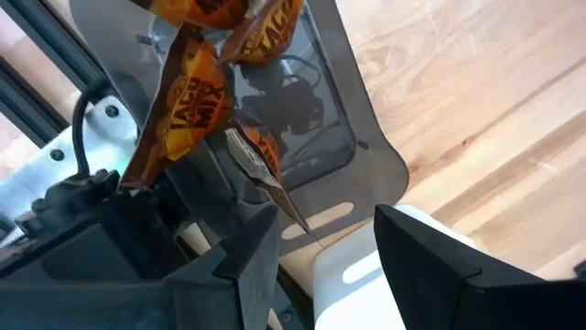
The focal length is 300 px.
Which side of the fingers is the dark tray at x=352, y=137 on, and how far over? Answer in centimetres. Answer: 4.1 to the right
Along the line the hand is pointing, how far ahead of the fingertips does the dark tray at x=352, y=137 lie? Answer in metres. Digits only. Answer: 0.165
